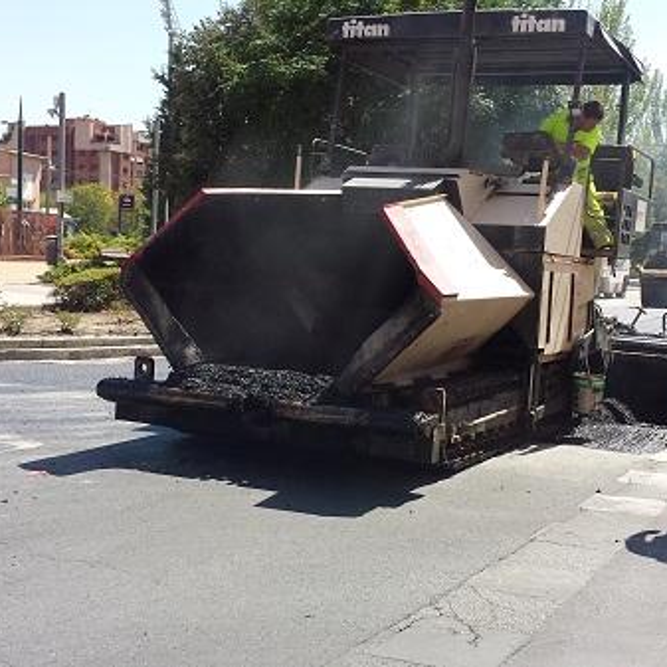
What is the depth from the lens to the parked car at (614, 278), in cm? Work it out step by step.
Edges: (615, 259), (614, 298)
Physical size parallel to the image plane: about 34.4 cm
Size in the image = sqrt((615 - 614)^2 + (298 - 259)^2) = 39 px
Focal length: about 1100 px
Depth = focal length * physical size / size in the image = 1100 * 34.4 / 39 = 970.3 cm
